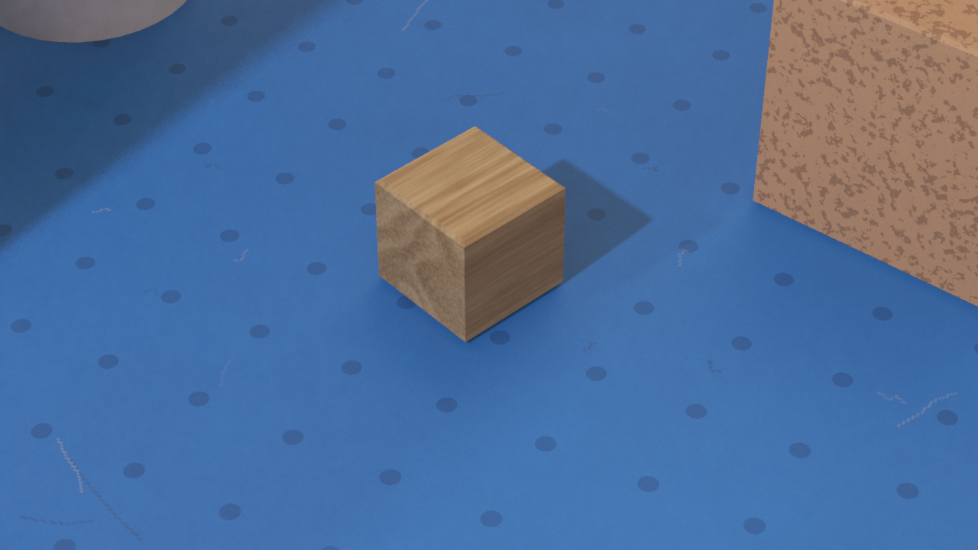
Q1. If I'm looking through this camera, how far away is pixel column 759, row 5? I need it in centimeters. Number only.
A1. 50.3

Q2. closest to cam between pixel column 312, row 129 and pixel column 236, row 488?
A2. pixel column 236, row 488

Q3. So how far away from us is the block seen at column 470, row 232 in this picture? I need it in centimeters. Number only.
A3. 40.5

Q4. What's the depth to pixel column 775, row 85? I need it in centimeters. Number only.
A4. 42.8

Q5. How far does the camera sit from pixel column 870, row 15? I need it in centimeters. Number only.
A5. 40.3

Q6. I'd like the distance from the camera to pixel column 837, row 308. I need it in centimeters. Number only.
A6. 42.7

